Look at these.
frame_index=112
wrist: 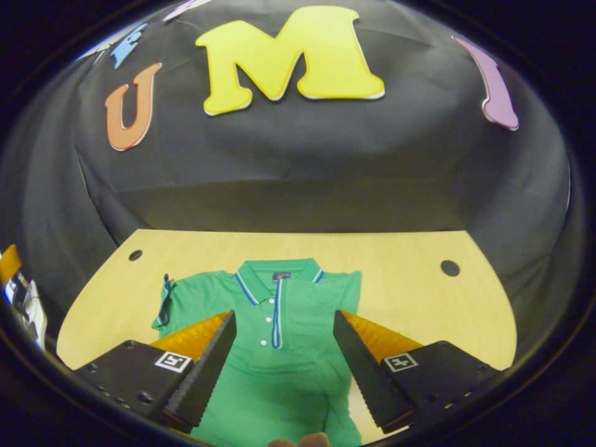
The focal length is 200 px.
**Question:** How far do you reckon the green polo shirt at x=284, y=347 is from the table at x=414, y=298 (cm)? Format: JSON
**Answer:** {"answer_cm": 25.0}

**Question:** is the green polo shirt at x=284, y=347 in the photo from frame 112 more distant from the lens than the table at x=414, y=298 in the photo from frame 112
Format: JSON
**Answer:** {"answer": false}

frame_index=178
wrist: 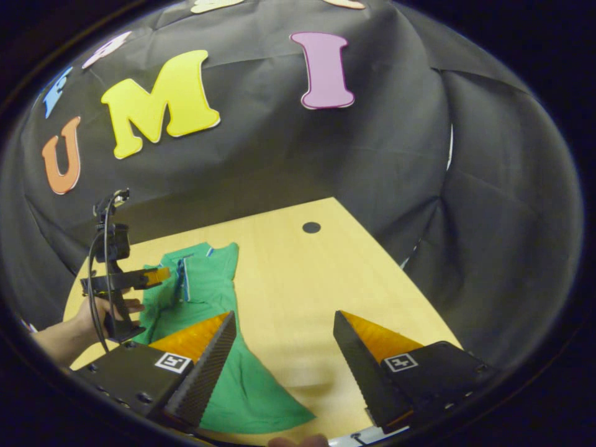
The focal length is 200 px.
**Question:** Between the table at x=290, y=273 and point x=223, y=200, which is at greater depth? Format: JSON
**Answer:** {"answer": "point x=223, y=200"}

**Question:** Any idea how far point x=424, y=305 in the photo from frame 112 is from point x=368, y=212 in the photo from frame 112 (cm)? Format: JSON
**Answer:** {"answer_cm": 25.8}

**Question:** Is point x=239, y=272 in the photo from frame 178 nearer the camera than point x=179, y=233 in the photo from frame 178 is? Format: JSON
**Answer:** {"answer": true}

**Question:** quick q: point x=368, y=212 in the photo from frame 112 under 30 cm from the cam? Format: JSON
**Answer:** {"answer": false}

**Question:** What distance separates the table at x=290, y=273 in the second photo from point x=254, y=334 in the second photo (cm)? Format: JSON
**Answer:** {"answer_cm": 17.9}

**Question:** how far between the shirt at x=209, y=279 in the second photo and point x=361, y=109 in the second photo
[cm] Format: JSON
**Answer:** {"answer_cm": 64.8}

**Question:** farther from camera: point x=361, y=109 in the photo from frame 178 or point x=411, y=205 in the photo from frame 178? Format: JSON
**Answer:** {"answer": "point x=411, y=205 in the photo from frame 178"}

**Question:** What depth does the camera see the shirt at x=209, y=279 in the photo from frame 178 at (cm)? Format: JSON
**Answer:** {"answer_cm": 42.7}

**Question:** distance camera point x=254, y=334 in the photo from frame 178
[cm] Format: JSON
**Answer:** {"answer_cm": 31.4}

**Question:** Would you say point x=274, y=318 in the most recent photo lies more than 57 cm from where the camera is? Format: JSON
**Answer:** {"answer": false}

